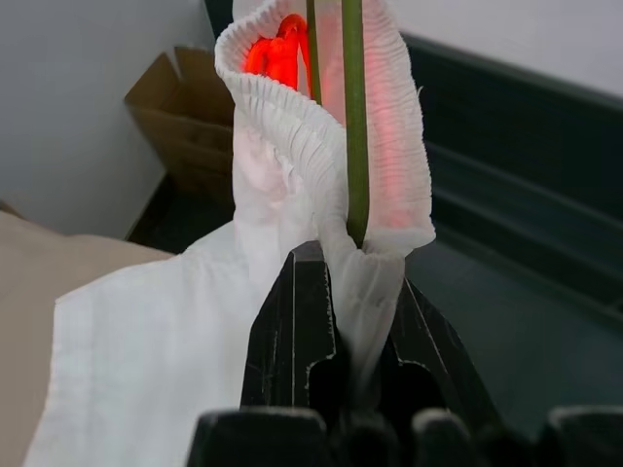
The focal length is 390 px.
The distance from the camera to the spot at (249, 36) comes out to 12.6 cm.
From where the picture was taken, the spot at (285, 61) is about 12.1 cm away.
Relative to the camera, the gathered waistband @ (292, 147) sits at a depth of 10.1 cm.
The direct distance between the gathered waistband @ (292, 147) and the spot at (406, 86) works out to 3.2 cm.
Along the camera's viewing axis, the spot at (406, 86) is 9.3 cm out.
